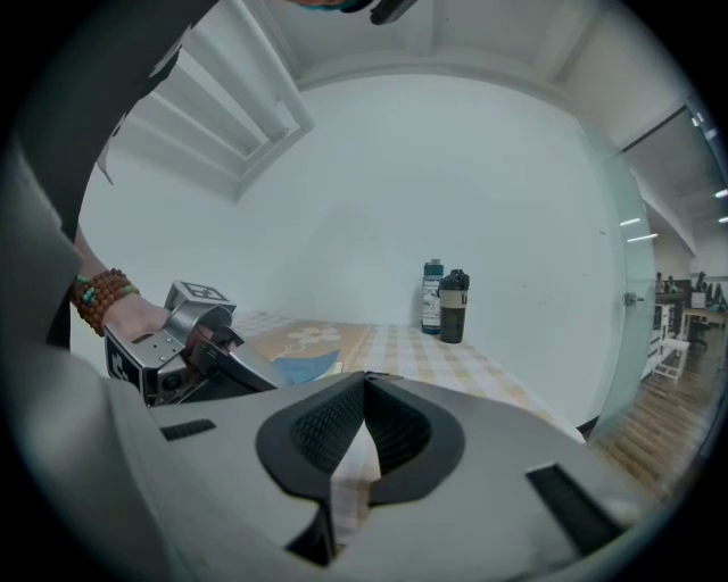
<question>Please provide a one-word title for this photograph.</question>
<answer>Gripper</answer>
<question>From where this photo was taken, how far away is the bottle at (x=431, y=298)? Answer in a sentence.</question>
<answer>The image puts the bottle at (x=431, y=298) at a depth of 570 mm.</answer>
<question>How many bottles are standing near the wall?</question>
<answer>Two bottles</answer>
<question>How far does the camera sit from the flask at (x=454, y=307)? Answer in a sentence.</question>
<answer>The z-distance from the camera to the flask at (x=454, y=307) is 450 mm.</answer>
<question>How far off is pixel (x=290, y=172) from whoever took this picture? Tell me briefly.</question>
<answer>Pixel (x=290, y=172) lies at roughly 817 mm from the camera.</answer>
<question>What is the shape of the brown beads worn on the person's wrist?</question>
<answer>The brown beads are round.</answer>
